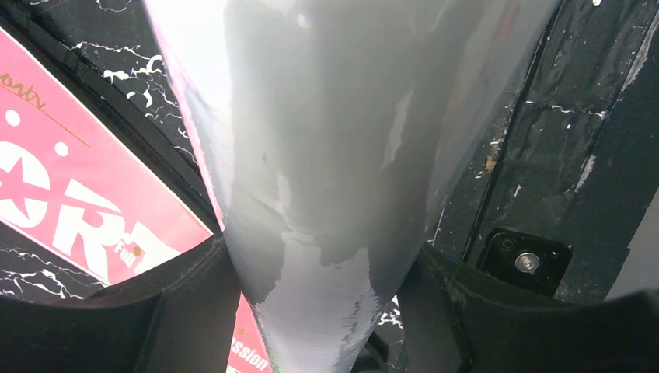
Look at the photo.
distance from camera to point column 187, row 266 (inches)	3.7
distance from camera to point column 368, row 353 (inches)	14.7
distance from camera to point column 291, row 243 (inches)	2.8
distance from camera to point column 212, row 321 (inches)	4.0
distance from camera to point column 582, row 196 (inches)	11.1
